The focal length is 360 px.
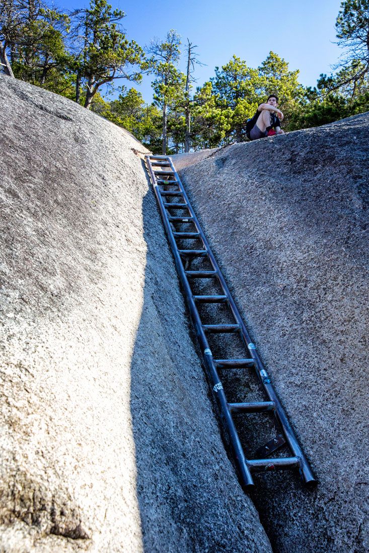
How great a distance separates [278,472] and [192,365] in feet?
5.59

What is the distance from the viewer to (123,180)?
866 centimetres

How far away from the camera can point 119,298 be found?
4.88 m

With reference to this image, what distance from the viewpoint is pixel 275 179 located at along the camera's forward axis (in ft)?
24.9

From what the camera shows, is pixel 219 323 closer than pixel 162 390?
No

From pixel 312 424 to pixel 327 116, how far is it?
1776cm

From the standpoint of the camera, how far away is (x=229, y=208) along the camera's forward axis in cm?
803

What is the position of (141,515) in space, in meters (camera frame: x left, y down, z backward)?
(0.33, 1.86, -2.78)

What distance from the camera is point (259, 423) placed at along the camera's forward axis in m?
4.70

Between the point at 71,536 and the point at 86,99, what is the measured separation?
2960 centimetres

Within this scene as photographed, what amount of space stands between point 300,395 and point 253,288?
2.06m

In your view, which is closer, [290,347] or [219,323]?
[290,347]

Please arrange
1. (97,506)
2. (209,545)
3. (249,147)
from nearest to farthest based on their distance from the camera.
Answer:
1. (97,506)
2. (209,545)
3. (249,147)

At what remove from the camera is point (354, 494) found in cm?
360

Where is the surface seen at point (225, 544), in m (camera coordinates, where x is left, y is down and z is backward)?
(-0.36, 2.31, -3.08)

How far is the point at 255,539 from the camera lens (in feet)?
11.0

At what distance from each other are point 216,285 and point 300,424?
2.99 m

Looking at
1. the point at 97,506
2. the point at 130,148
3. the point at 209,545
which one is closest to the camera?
the point at 97,506

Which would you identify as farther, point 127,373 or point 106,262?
point 106,262

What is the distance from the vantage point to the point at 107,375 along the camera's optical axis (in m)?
3.58

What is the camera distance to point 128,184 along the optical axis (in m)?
8.71

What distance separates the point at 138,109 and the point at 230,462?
3713cm

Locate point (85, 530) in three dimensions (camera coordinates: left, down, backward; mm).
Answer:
(639, 1644, -2311)
